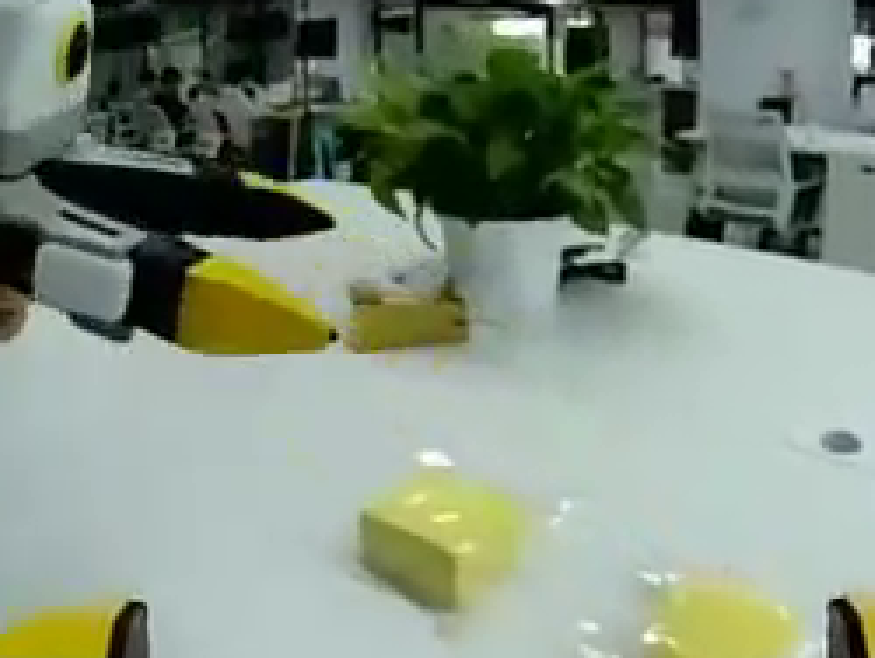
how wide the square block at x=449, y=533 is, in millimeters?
Approximately 95 mm

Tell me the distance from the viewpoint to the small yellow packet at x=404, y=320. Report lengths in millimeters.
Approximately 807 mm

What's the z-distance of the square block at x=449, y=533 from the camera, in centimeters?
Approximately 42.0 cm

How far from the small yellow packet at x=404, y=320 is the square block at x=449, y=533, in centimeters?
Approximately 40.8 cm

